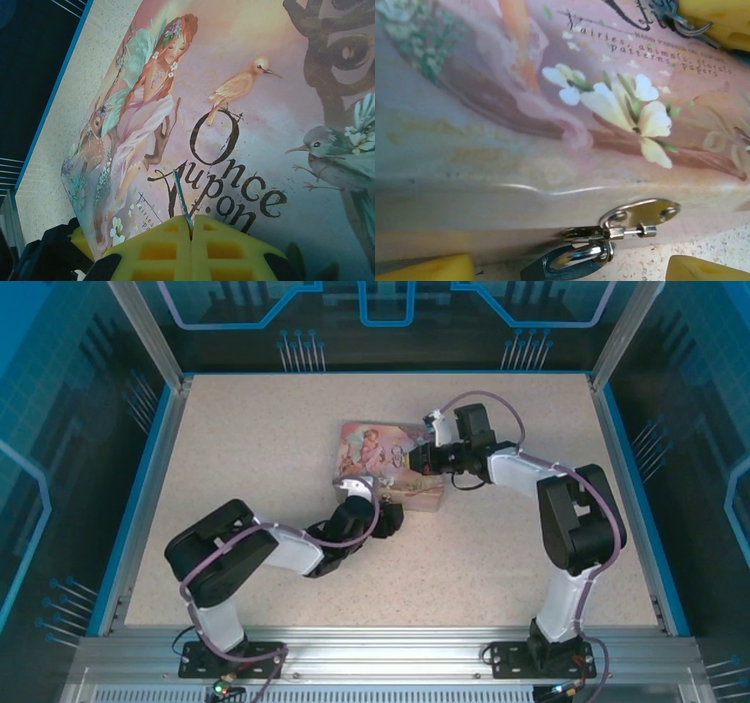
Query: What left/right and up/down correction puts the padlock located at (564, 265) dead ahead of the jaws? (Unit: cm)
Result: Left by 0.2 centimeters, then up by 0.5 centimeters.
